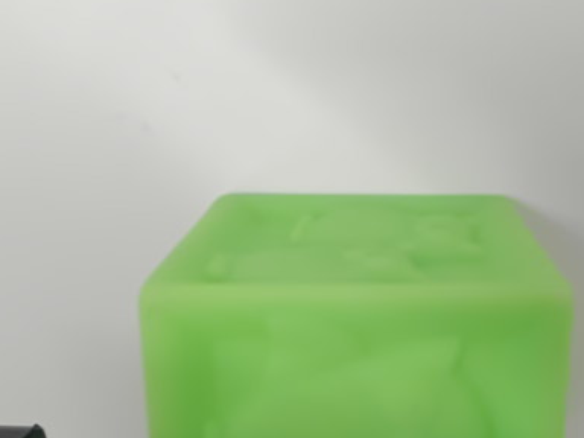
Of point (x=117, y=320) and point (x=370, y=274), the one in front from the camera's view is point (x=370, y=274).
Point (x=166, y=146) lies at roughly 14.6 centimetres from the camera.
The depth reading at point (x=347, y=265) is 10.9 centimetres.
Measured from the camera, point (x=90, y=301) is 15.5 centimetres away.
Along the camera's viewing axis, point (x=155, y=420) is 10.4 centimetres out.
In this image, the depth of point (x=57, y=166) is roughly 14.9 centimetres.
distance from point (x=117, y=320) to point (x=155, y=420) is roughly 5.4 centimetres
